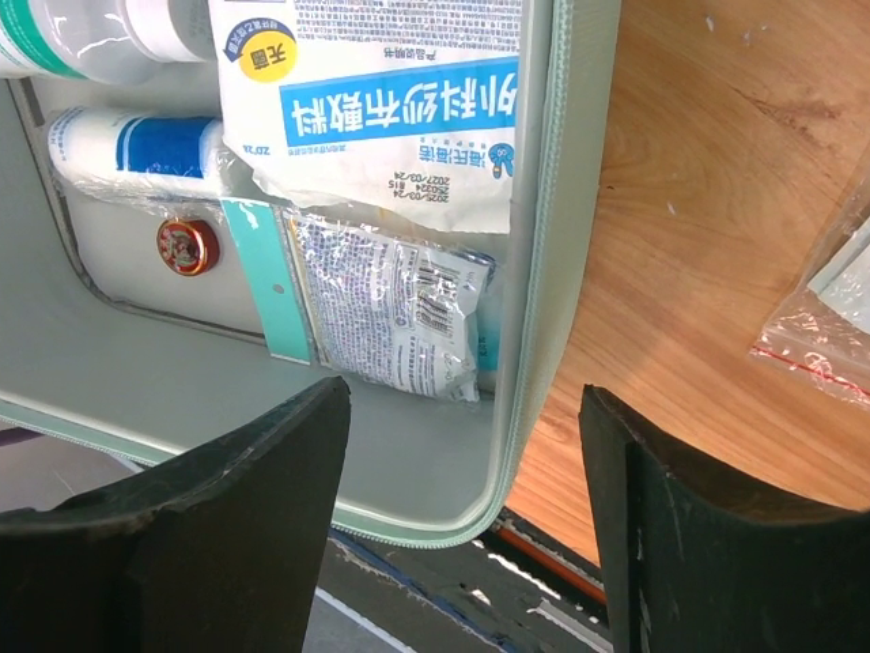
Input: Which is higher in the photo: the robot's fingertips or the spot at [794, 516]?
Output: the robot's fingertips
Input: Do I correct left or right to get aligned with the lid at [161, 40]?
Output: left
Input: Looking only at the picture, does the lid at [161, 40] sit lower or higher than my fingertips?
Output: higher
